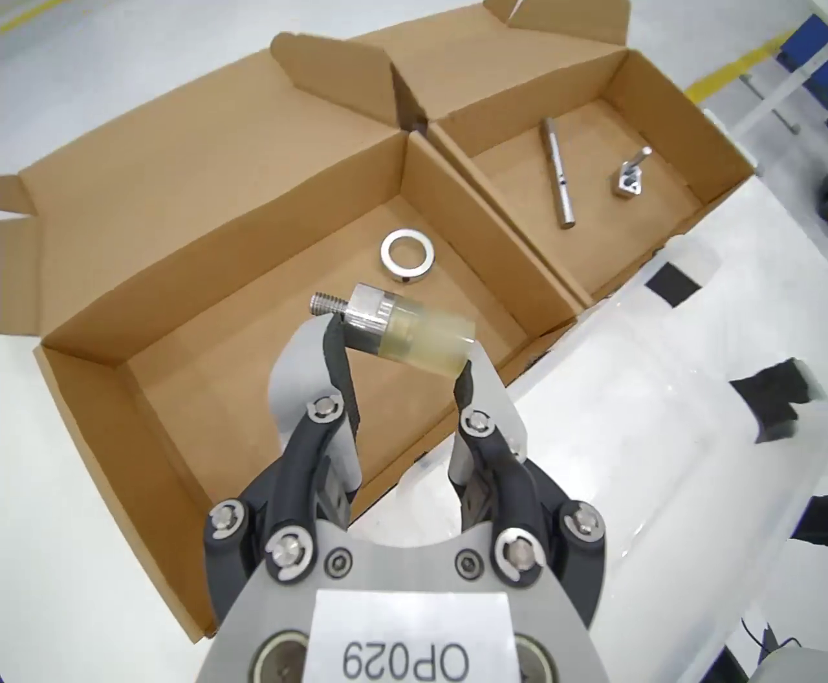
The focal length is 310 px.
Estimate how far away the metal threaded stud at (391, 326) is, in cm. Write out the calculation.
Real size ≈ 6.8 cm
Opposite edges: (311, 300), (468, 352)
Size in the image = √((468 − 311)² + (352 − 300)²) = 165 px
Depth = focal length × real size ÷ size in the image = 310 × 6.8 ÷ 165 = 12.8 cm
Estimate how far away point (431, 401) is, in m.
0.26
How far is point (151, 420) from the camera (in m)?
0.23
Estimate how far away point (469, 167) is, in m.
0.25
